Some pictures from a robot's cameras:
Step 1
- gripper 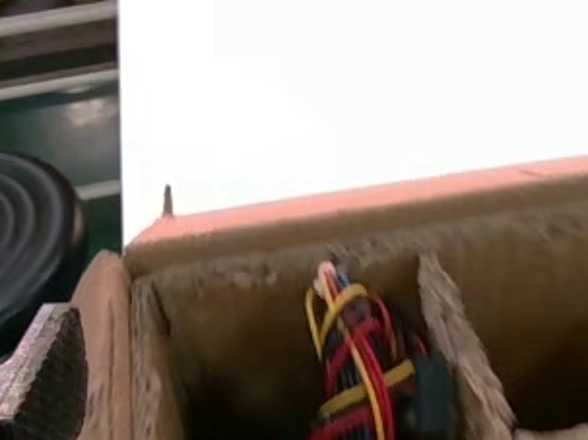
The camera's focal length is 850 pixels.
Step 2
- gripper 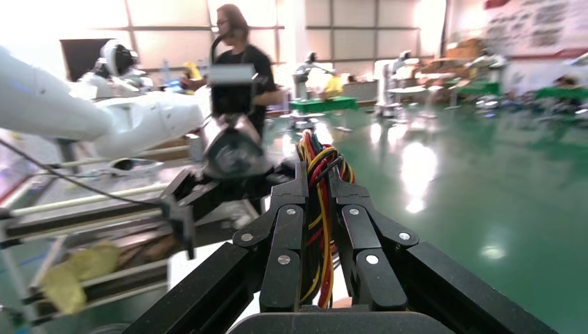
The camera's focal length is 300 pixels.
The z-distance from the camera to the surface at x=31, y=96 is 41.5 cm.
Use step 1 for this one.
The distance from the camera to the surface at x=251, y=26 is 88.5 cm.
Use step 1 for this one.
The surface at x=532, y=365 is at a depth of 32.6 cm.
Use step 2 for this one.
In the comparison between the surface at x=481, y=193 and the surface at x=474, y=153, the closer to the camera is the surface at x=481, y=193.
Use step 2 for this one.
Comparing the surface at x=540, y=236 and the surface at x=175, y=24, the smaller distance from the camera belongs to the surface at x=540, y=236.
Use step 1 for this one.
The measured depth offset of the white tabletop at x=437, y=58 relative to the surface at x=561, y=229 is 54.2 cm.
